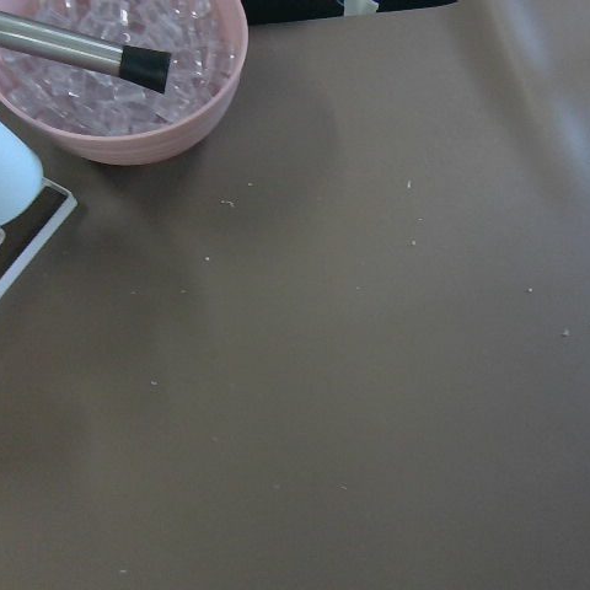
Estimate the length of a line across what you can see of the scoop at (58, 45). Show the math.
True span ≈ 2.3 cm
Edges: (55, 59), (63, 28)
Span in the image = √((63 − 55)² + (59 − 28)²) = 32 px
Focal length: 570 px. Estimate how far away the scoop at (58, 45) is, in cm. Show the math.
Distance = focal length × true span ÷ span in the image = 570 × 2.3 ÷ 32 = 41.0 cm
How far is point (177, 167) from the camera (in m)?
0.508
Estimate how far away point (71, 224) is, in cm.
47.9
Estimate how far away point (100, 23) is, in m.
0.464
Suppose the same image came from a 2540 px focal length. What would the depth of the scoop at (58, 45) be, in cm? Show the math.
Distance = focal length × true span ÷ span in the image = 2540 × 2.3 ÷ 32 = 182.6 cm
